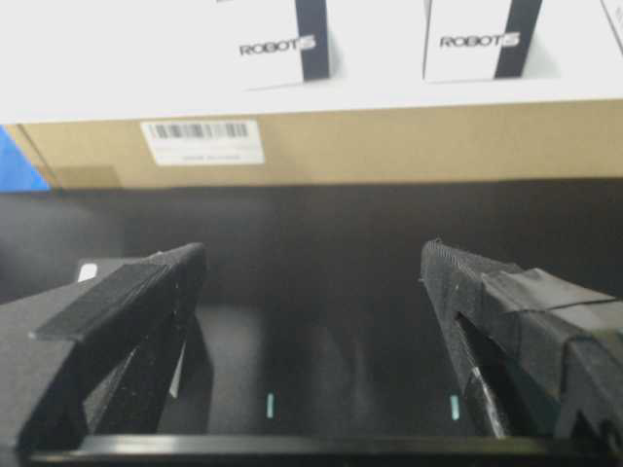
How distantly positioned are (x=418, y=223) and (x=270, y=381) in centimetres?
13.5

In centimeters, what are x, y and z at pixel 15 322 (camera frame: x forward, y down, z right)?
(9.1, 1.2, -4.2)

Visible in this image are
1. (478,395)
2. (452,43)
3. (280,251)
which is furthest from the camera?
(280,251)

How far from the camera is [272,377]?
0.347 metres

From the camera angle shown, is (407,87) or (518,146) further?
(518,146)

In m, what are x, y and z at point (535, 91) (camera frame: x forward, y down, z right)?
(0.313, -0.075, 0.113)

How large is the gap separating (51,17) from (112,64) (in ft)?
0.198

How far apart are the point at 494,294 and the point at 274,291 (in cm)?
27.2

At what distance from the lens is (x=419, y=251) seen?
1.258 ft

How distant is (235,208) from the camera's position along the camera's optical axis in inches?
16.20

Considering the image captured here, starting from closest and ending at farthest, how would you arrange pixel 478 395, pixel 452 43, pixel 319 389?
1. pixel 478 395
2. pixel 452 43
3. pixel 319 389

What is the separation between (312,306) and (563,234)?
158 mm

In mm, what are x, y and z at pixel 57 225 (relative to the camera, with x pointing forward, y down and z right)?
(415, -11, -164)

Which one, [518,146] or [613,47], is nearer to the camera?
[613,47]

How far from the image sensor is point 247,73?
30.9cm

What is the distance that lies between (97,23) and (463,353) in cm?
30.9

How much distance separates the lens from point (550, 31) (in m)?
0.324

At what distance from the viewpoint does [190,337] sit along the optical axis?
1.190 ft

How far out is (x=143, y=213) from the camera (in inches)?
16.32

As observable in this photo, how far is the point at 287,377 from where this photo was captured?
34.7 cm

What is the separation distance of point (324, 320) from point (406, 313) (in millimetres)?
47

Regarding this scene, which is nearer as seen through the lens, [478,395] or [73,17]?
[478,395]

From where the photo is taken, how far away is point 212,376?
350mm
